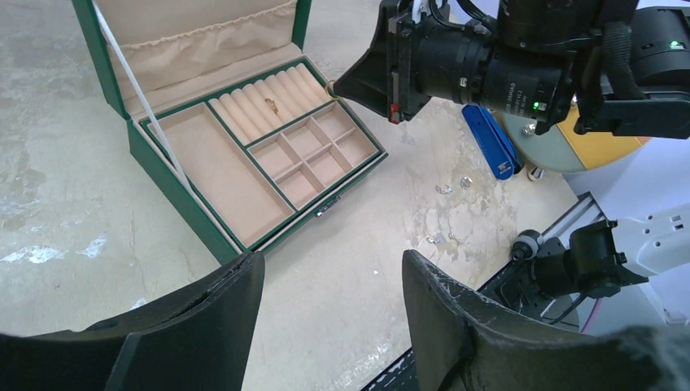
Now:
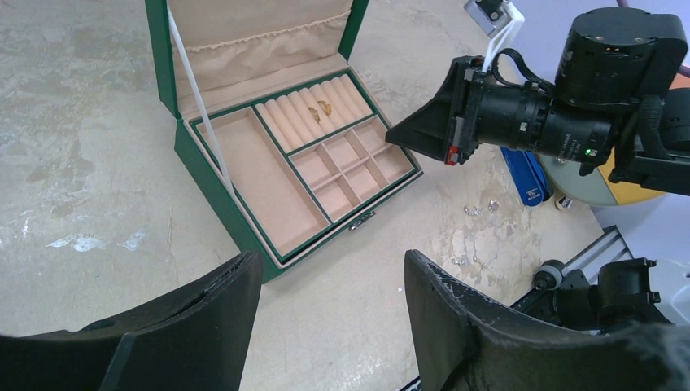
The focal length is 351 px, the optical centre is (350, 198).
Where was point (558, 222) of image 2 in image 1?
[532, 193]
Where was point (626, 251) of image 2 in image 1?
[602, 215]
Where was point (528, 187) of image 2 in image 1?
[499, 161]
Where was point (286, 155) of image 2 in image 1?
[244, 147]
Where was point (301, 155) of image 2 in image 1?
[261, 146]
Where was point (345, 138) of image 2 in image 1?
[306, 126]
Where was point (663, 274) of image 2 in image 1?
[626, 234]
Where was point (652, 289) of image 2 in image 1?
[618, 250]
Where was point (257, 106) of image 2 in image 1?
[211, 101]
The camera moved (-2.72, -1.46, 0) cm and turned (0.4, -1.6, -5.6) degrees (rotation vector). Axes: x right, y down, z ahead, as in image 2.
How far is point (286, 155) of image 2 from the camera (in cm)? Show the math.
Match in image 1: (244, 147)
Lens distortion: small
Corrected for the turn = (244, 147) rotated by (-0.4, 1.6, 5.6) degrees = (260, 140)
Disparity in x = 260 - 286 = -26 px
Pixels from centre = 260 - 350 = -90 px
Depth = (focal length * move right - pixels from centre * move ahead) / disparity = (351 * (-2.72) - (-90) * 0) / (-26) = (-954.72 - 0) / (-26) = -954.72 / (-26) = 36.7 cm
